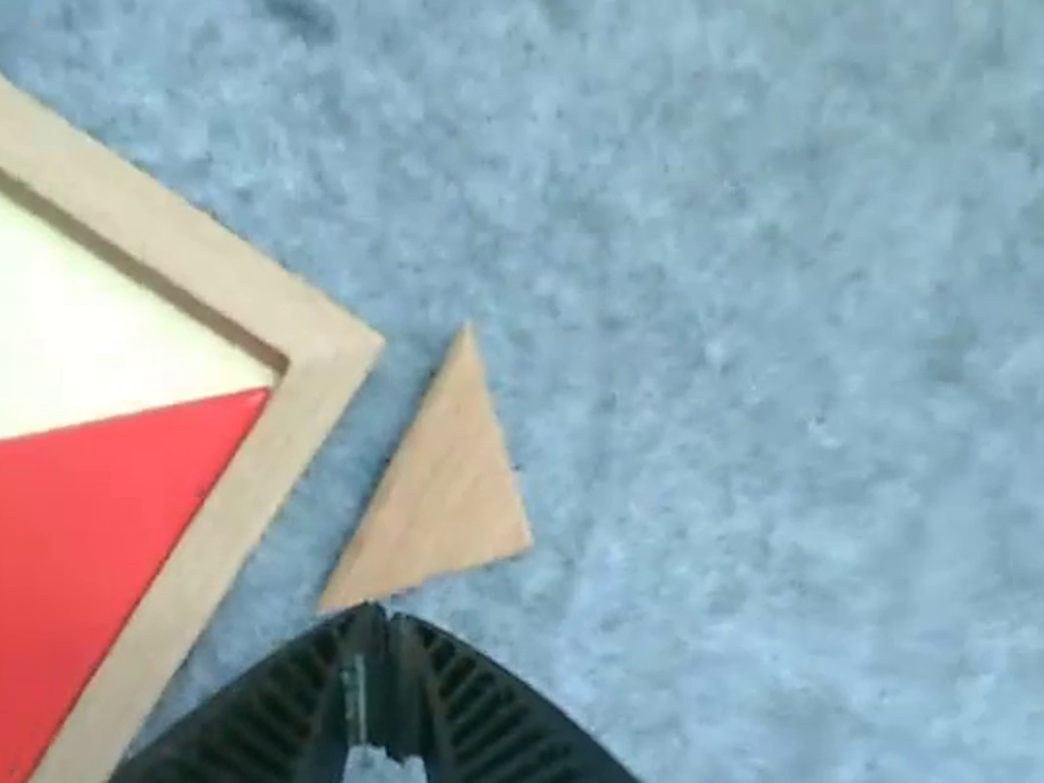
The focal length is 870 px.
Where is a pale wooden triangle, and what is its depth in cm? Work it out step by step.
Position in the image: (442, 486)
Opposite edges: (388, 466), (529, 540)
Apparent size = sqrt((529 - 388)^2 + (540 - 466)^2) = 159 px
Actual size: about 2.5 cm
Distance from the camera = focal length * actual size / apparent size = 870 * 2.5 / 159 = 13.7 cm
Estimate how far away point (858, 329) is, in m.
0.138
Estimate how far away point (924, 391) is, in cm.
14.1
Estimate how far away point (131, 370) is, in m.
0.126
